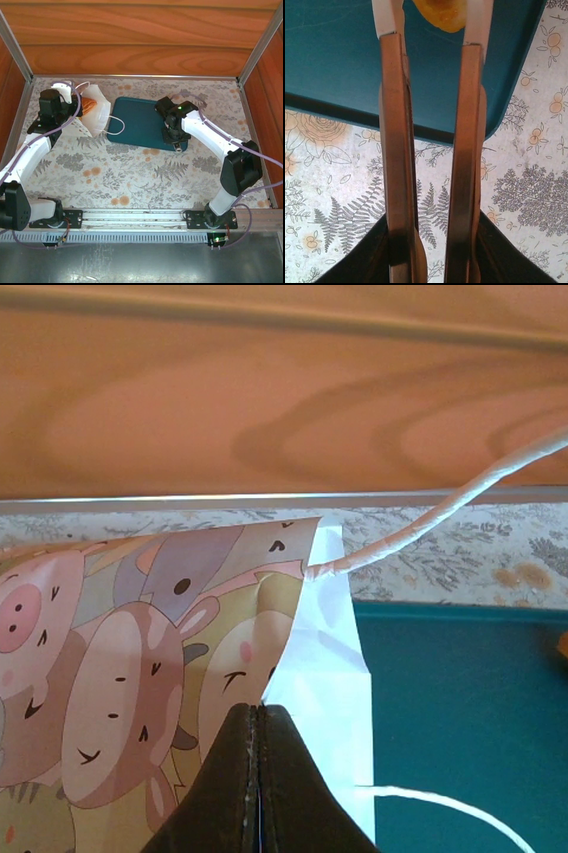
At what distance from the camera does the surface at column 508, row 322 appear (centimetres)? Maybe 48.8 centimetres.
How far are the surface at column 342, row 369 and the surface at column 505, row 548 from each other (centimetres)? Roughly 28.4 centimetres.
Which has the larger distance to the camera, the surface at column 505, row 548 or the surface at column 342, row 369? The surface at column 505, row 548 is further.
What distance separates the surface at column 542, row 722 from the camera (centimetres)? The camera is 40.3 centimetres from the surface at column 542, row 722.
